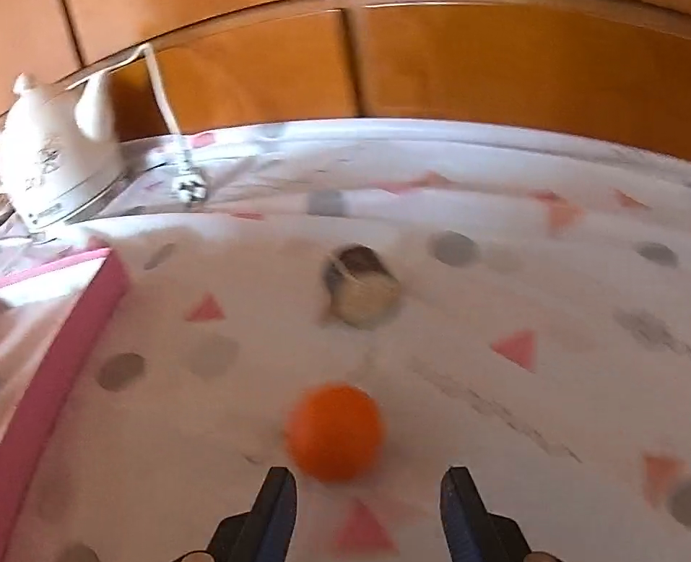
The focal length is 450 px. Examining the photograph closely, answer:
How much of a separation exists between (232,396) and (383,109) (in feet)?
1.050

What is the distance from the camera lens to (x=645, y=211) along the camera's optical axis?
29.1cm

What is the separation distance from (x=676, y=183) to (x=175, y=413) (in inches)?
16.26

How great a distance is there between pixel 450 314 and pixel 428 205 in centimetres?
9.0

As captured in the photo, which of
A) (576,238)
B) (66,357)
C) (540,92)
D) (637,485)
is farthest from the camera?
(540,92)

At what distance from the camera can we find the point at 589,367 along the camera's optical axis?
192 millimetres

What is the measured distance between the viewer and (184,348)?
0.240 metres

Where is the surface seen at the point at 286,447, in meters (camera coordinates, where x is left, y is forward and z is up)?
(0.026, 0.181, -0.071)

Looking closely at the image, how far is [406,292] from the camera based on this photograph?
0.251 meters

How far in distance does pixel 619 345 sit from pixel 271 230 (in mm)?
236

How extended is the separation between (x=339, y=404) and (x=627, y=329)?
6.48 inches

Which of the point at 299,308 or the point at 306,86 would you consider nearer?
the point at 299,308

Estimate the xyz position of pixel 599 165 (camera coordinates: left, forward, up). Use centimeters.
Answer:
(-21.2, 32.7, 10.8)

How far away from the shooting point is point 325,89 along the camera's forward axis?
0.419 meters

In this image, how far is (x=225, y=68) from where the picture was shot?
0.435 meters

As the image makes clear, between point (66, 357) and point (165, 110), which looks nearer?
point (66, 357)

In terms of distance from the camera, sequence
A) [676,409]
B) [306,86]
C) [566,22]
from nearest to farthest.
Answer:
[676,409], [566,22], [306,86]

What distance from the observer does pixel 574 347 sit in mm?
203

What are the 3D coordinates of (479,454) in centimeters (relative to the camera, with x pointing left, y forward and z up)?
(-5.5, 16.7, -7.0)

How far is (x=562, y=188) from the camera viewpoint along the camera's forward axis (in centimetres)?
32.0

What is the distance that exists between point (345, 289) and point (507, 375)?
3.54 inches

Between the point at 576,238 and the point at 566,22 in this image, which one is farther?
the point at 566,22

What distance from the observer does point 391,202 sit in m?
0.299
